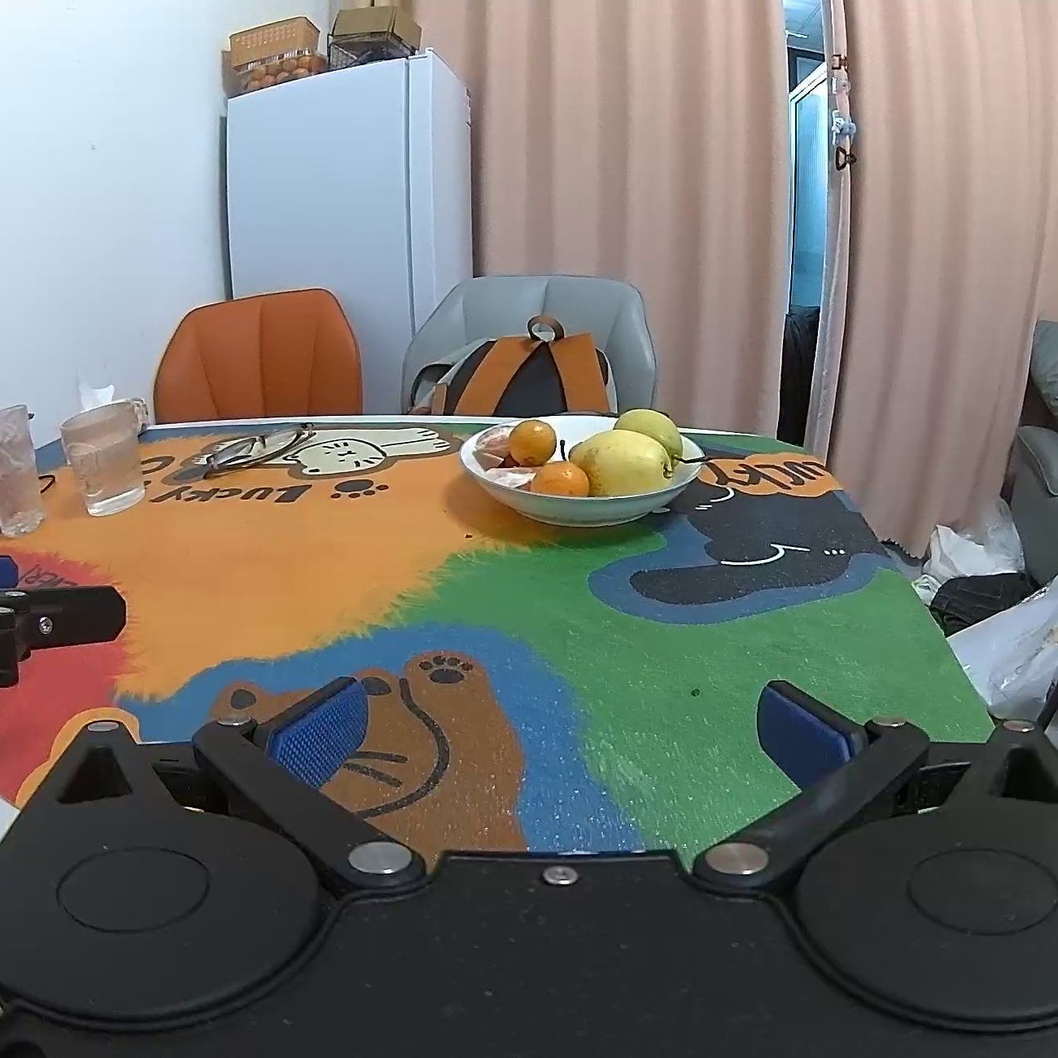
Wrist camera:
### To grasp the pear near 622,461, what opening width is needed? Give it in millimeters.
50mm

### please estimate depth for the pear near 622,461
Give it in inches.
17.4in

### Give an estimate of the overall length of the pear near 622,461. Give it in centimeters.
7.2cm

